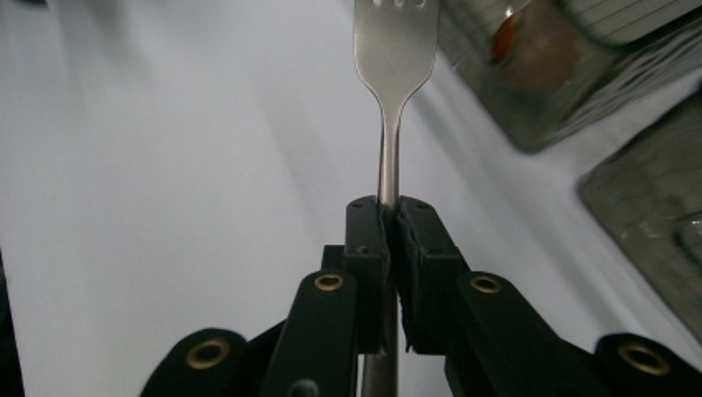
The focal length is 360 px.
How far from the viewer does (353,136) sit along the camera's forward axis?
0.19 m

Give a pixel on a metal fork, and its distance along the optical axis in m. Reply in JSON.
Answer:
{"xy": [396, 50], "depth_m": 0.112}

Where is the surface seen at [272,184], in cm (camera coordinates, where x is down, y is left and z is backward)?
(-0.8, 4.1, -18.9)

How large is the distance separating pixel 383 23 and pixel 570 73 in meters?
0.07

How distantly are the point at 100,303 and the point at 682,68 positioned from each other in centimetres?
30.6

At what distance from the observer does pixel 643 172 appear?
13.2cm

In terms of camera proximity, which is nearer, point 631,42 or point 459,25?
point 631,42

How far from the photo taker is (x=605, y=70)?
0.389 feet

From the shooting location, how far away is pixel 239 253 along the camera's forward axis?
178 mm

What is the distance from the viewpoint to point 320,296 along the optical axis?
0.07 metres

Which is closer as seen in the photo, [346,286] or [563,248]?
[346,286]

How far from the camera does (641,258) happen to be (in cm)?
15.3

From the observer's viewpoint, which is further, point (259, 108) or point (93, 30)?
point (93, 30)

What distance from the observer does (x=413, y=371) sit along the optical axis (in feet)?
0.50

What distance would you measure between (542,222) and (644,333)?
0.196ft

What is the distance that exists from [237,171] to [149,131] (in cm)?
6.3

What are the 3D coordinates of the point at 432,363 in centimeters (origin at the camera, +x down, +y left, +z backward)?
(7.0, -3.6, -15.3)

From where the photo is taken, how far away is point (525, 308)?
0.06 meters
